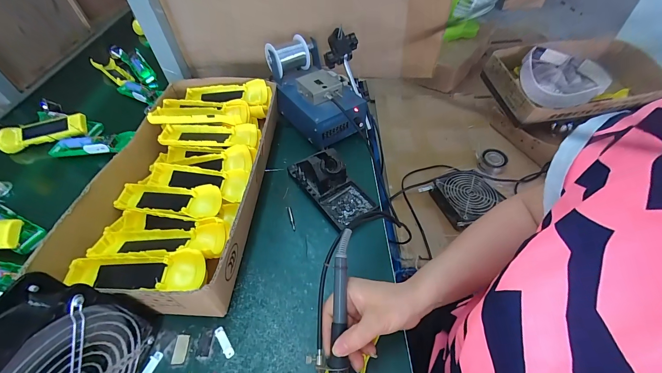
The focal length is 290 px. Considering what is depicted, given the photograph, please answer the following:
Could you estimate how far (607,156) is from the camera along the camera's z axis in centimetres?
24.5

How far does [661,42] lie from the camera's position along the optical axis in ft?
2.906

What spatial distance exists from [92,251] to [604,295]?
50.7cm

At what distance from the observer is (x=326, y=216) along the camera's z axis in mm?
453

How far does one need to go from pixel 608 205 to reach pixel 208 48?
87.8 centimetres

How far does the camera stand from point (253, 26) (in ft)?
2.178

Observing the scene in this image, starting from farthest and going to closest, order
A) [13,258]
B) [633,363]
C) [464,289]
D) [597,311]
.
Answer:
[13,258]
[464,289]
[597,311]
[633,363]

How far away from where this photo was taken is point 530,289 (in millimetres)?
212

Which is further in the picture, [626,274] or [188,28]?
[188,28]

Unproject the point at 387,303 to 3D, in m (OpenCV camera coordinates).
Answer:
(0.057, 0.118, 0.294)

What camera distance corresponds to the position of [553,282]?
0.664ft

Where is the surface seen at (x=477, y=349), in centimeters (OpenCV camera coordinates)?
(11.6, 12.9, 23.0)

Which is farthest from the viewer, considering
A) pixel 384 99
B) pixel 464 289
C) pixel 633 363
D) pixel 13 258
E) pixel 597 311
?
pixel 384 99

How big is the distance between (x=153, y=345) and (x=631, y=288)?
440mm

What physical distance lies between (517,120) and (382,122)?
34.1 centimetres

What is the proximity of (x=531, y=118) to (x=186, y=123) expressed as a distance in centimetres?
79.3

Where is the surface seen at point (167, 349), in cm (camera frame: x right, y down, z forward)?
(-19.1, 19.0, 34.1)

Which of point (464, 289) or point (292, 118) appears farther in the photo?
point (292, 118)

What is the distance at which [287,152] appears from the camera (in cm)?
55.7

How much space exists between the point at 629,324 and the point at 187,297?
1.141ft

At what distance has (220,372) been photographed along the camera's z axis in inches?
12.79

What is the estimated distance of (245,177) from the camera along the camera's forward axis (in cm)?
44.2

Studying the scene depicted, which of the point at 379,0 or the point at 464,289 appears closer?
the point at 464,289
